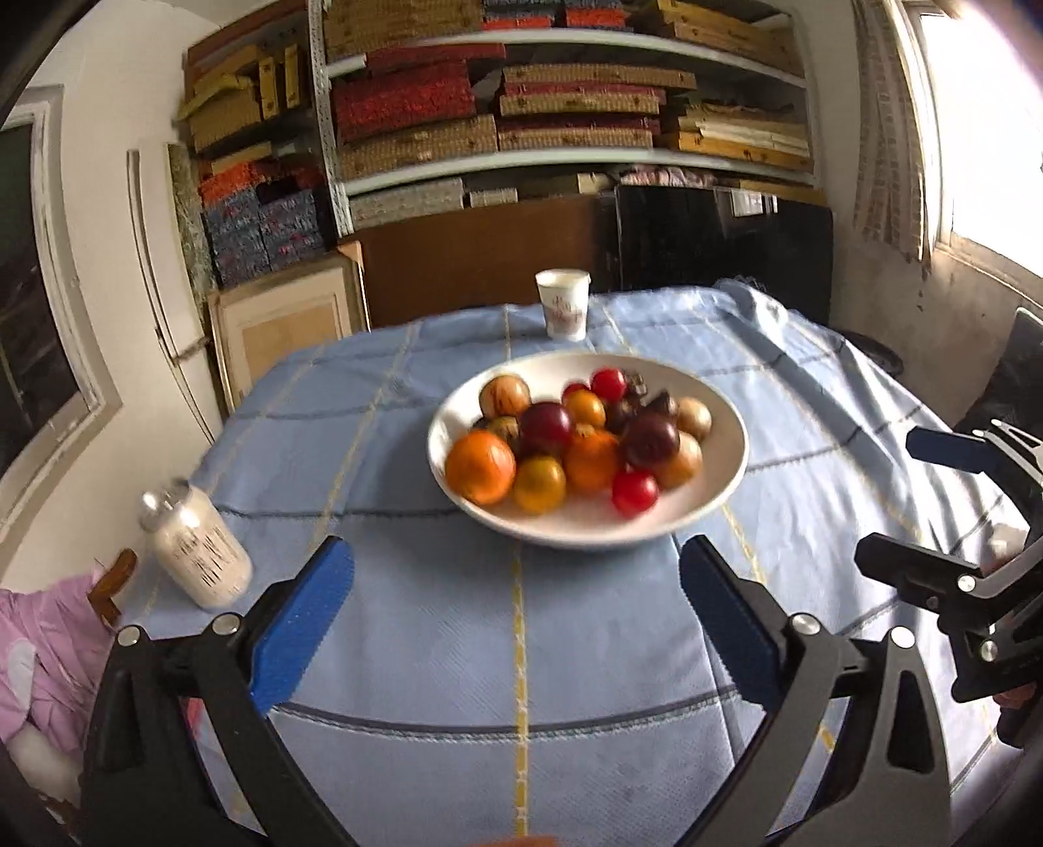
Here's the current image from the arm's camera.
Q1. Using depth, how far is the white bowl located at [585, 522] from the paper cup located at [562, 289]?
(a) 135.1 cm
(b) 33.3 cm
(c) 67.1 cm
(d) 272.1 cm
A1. b

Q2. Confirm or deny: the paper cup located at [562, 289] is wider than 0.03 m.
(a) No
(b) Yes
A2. b

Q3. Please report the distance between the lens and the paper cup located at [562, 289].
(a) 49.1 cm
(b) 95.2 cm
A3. a

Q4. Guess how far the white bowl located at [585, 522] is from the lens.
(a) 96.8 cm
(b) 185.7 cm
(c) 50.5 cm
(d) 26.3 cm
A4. d

